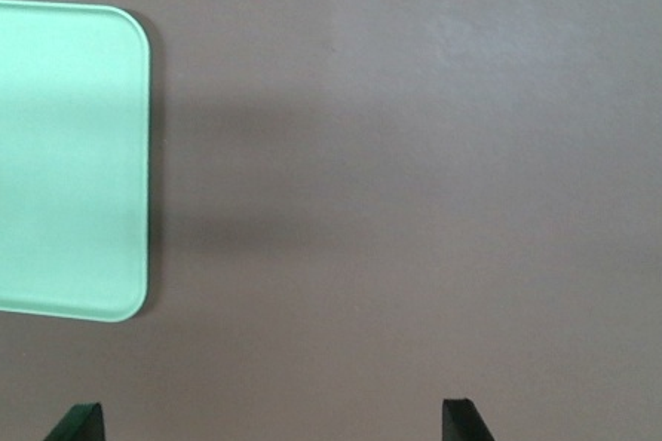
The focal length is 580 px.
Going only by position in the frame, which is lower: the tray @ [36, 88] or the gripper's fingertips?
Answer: the gripper's fingertips
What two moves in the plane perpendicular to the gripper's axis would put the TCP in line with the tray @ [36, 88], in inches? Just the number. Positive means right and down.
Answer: -8.4, -4.6
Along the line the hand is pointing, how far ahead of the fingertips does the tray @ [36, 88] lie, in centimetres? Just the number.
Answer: 32.6
